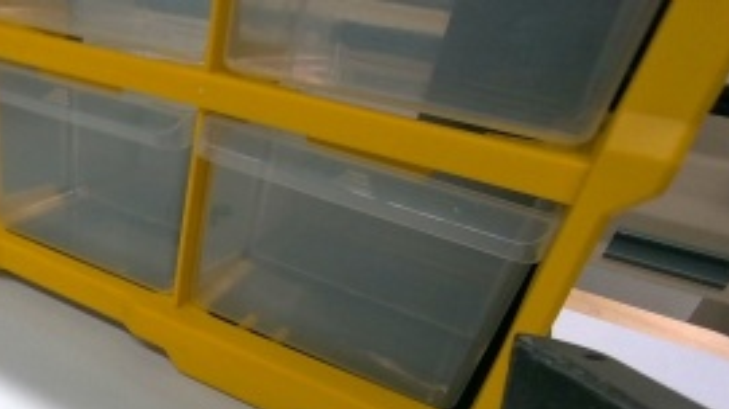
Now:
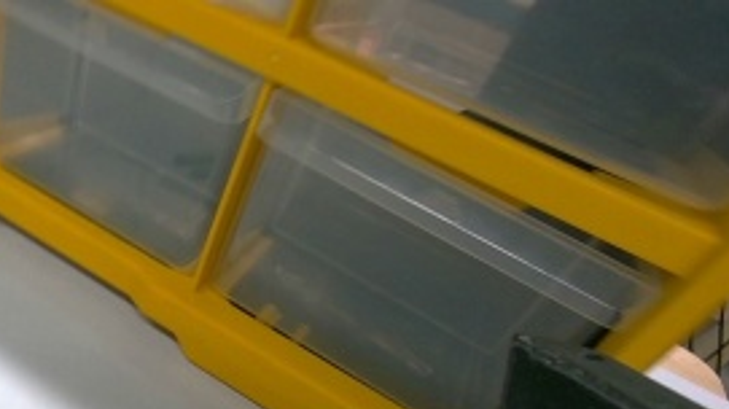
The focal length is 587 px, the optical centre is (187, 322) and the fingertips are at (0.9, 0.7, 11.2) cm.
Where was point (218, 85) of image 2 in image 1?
[162, 122]
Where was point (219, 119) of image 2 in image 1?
[163, 147]
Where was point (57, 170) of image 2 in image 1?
[58, 229]
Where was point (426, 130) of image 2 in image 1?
[337, 124]
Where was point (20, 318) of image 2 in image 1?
[25, 351]
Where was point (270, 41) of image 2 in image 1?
[194, 77]
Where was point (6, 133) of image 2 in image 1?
[11, 203]
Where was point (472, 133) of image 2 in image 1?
[374, 118]
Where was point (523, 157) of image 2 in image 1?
[420, 130]
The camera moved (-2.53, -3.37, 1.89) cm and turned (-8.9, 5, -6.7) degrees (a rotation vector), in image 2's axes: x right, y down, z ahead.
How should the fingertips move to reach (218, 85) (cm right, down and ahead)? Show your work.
Match in image 1: (162, 122)
Lens distortion: small
Without the rotation = (162, 122) rotated by (8.9, -5, 6.7) degrees = (138, 7)
Shift in x = 138 − 218 = -80 px
Pixels from centre = 138 − 187 = -49 px
Depth = (focal length × move right − pixels from centre × move ahead) / shift = (587 × (-2.53) − (-49) × 1.89) / (-80) = (-1485.11 − (-92.61)) / (-80) = -1392.5 / (-80) = 17.4 cm
Right of the camera = (x − centre x) × depth / focal length = (218 − 187) × 17.4 / 587 = 0.9 cm
Down from the camera = (y − centre y) × depth / focal length = (85 − 322) × 17.4 / 587 = -7.0 cm
Offset = (right, down, depth) − fingertips = (0.9, -7.0, 17.4) − (0.9, 0.7, 11.2) = (0.0, -7.7, 6.2) cm
If I closed now, would that point be between the fingertips? no
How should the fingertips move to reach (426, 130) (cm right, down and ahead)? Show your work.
Match in image 1: (337, 124)
Lens distortion: small
Without the rotation = (337, 124) rotated by (8.9, -5, 6.7) degrees = (320, 39)
Shift in x = 320 − 426 = -106 px
Pixels from centre = 320 − 187 = 133 px
Depth = (focal length × move right − pixels from centre × move ahead) / shift = (587 × (-2.53) − 133 × 1.89) / (-106) = (-1485.11 − 251.37) / (-106) = -1736.48 / (-106) = 16.4 cm
Right of the camera = (x − centre x) × depth / focal length = (426 − 187) × 16.4 / 587 = 6.7 cm
Down from the camera = (y − centre y) × depth / focal length = (130 − 322) × 16.4 / 587 = -5.4 cm
Offset = (right, down, depth) − fingertips = (6.7, -5.4, 16.4) − (0.9, 0.7, 11.2) = (5.8, -6.1, 5.2) cm
If I closed now, would that point be between the fingertips? no
